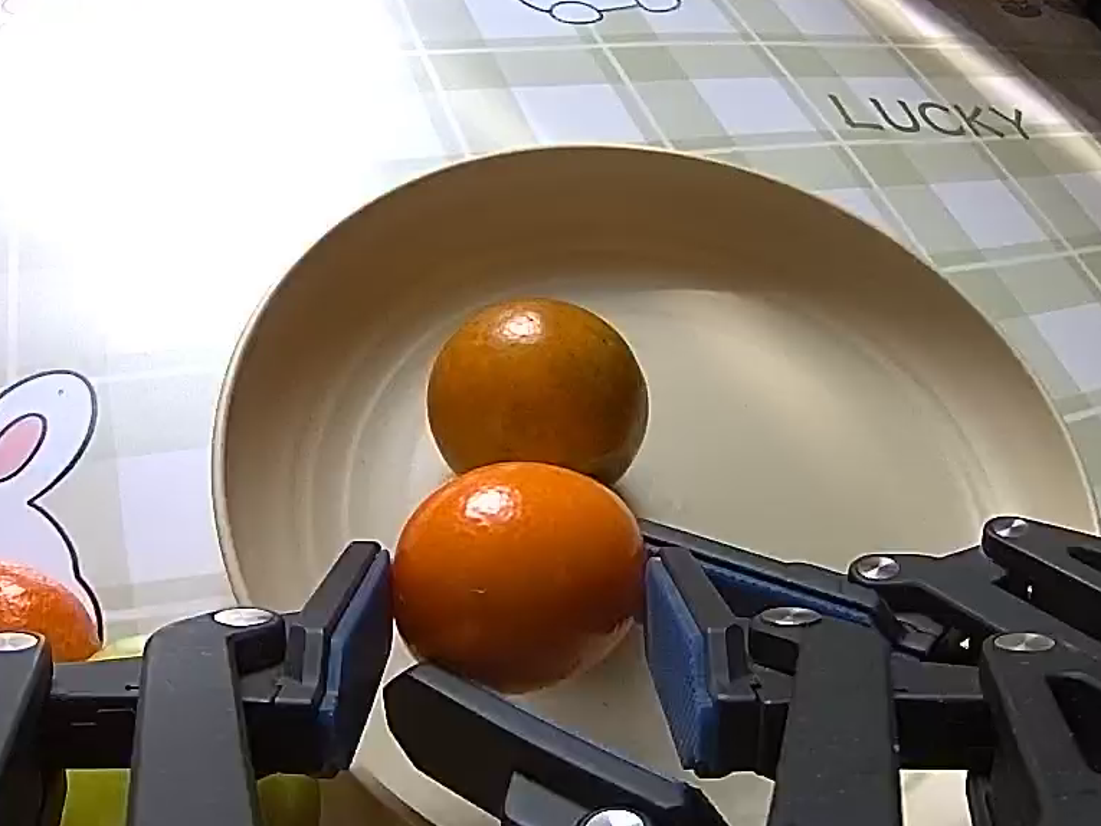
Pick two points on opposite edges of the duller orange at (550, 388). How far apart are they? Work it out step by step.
Actual size ≈ 4.3 cm
Edge pixels: (428, 379), (649, 397)
Size in the image = sqrt((649 - 428)^2 + (397 - 379)^2) = 222 px
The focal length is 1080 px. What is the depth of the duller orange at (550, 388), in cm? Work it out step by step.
Depth = focal length * actual size / size in the image = 1080 * 4.3 / 222 = 20.9 cm
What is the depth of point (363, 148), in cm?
30.4
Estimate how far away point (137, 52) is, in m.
0.32
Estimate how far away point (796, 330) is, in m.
0.27
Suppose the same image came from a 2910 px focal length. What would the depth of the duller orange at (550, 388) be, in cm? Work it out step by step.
Depth = focal length * actual size / size in the image = 2910 * 4.3 / 222 = 56.4 cm
